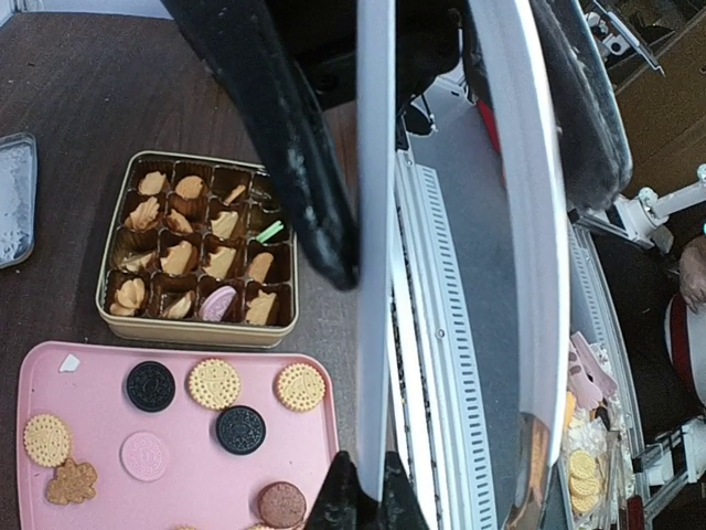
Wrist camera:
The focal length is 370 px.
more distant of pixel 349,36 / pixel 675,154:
Pixel 675,154.
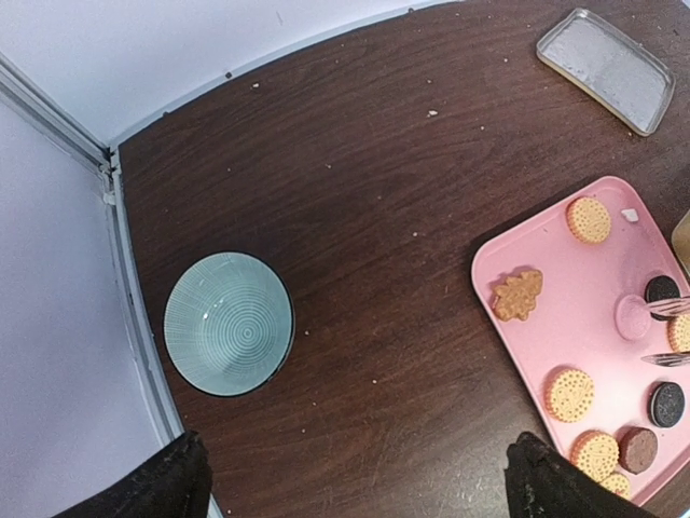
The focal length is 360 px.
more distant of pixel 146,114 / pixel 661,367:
Pixel 146,114.
